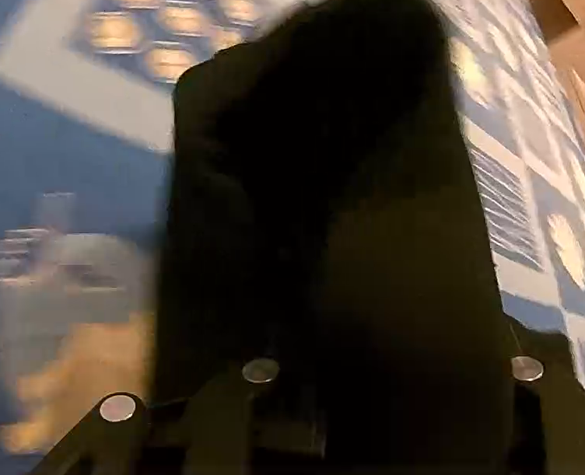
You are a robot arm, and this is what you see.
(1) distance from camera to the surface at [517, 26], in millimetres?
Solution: 1140
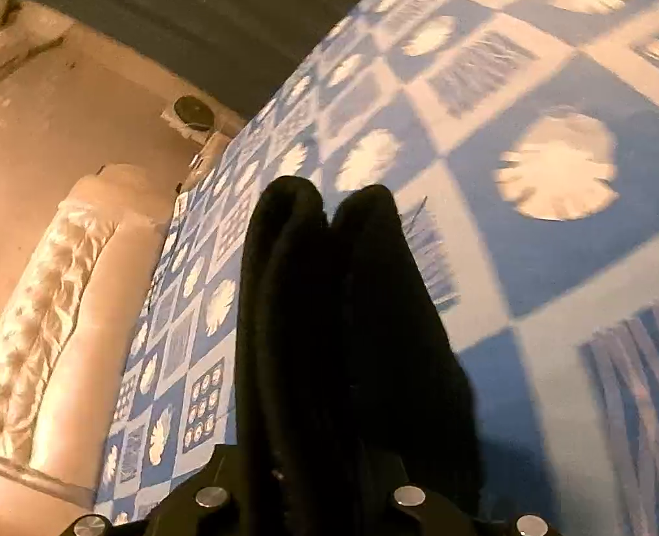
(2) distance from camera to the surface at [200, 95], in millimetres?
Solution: 2812
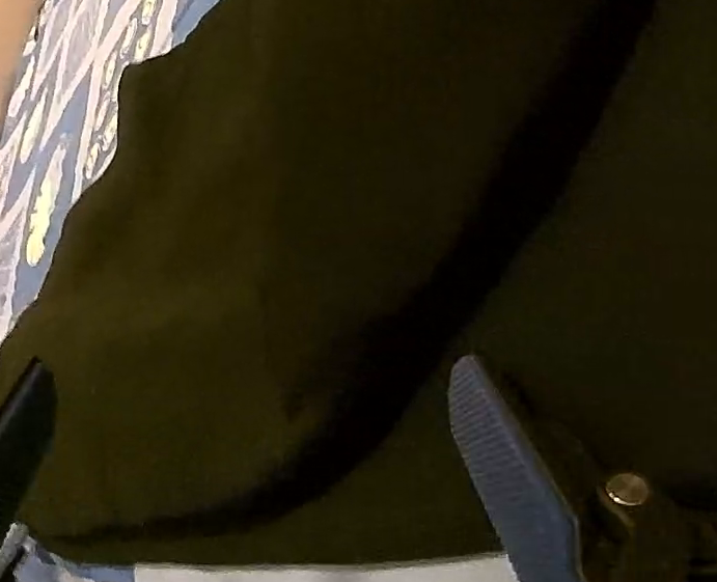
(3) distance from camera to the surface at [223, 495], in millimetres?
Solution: 188
